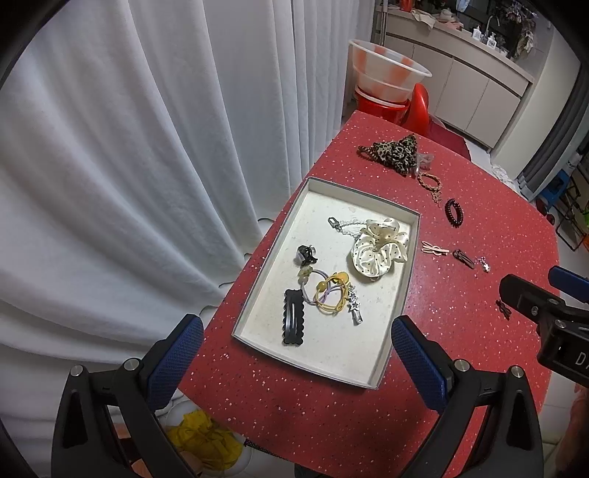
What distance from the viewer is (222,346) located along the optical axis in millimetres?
308

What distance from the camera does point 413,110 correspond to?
0.69 m

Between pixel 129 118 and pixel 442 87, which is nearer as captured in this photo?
pixel 129 118

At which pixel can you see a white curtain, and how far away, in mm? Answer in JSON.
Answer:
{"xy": [129, 166], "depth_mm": 295}

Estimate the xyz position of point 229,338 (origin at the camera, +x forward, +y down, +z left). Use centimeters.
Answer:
(31.3, 13.0, 10.0)

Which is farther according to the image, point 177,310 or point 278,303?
point 177,310

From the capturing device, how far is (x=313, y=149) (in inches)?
35.46

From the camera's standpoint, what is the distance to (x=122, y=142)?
25.6cm

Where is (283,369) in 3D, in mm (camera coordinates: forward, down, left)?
(291, 167, 19)

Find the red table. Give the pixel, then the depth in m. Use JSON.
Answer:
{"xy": [485, 214], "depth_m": 0.380}

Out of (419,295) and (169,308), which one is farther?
(169,308)

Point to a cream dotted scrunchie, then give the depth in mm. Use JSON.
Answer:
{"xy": [379, 252], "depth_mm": 326}

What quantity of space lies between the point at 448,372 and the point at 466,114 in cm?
193.4

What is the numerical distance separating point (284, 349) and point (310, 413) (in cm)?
10.4

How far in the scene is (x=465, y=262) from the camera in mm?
337

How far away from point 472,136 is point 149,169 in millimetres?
2061

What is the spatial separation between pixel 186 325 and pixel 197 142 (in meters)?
0.45

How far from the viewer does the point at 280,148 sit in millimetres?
634

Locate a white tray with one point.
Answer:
(390, 353)

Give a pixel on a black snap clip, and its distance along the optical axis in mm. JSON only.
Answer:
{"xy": [293, 322], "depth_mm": 310}

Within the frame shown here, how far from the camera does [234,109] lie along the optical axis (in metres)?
0.46

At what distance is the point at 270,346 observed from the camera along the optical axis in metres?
0.30
